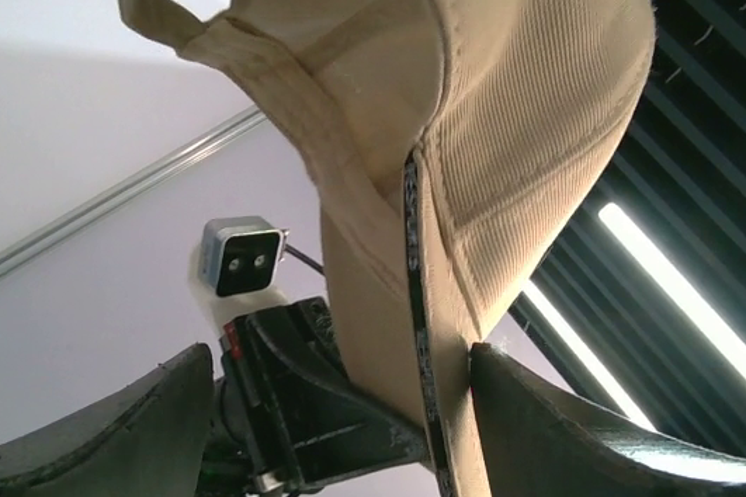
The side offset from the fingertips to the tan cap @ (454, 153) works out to 2.7 cm to the right.
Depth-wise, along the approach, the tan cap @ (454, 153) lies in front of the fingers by 2.2 cm.
